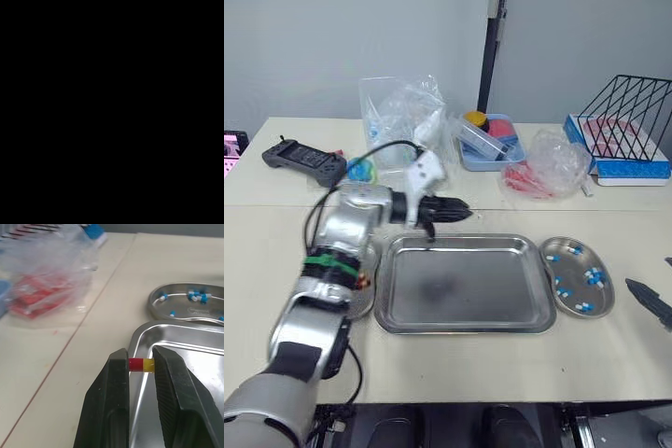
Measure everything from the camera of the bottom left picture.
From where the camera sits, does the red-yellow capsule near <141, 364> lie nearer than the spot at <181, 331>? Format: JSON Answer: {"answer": true}
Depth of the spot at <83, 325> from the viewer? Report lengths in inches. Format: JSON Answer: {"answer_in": 11.8}
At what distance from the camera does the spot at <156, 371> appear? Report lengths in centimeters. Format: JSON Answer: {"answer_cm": 8.6}
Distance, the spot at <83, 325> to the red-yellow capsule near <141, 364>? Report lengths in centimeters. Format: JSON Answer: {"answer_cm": 21.9}
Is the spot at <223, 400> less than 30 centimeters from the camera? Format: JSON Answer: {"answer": true}
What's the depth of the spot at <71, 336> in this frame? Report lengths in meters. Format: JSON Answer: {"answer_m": 0.286}
